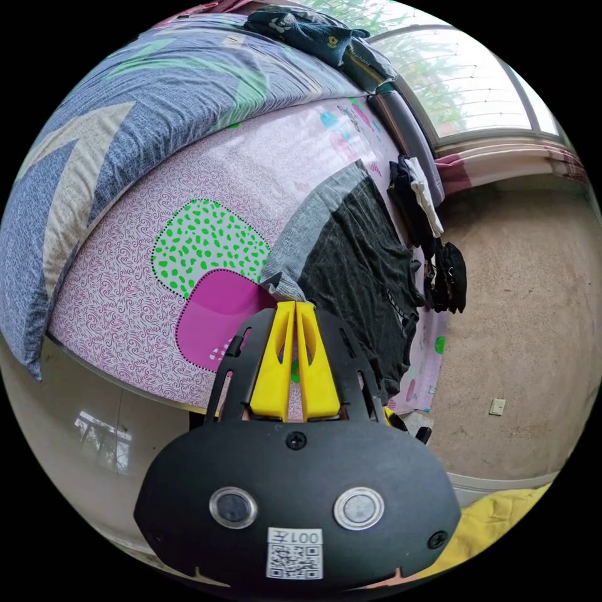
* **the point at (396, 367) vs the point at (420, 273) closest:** the point at (396, 367)
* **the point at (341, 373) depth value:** 0.075 m
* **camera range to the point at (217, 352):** 0.175 m
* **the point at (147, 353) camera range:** 0.126 m
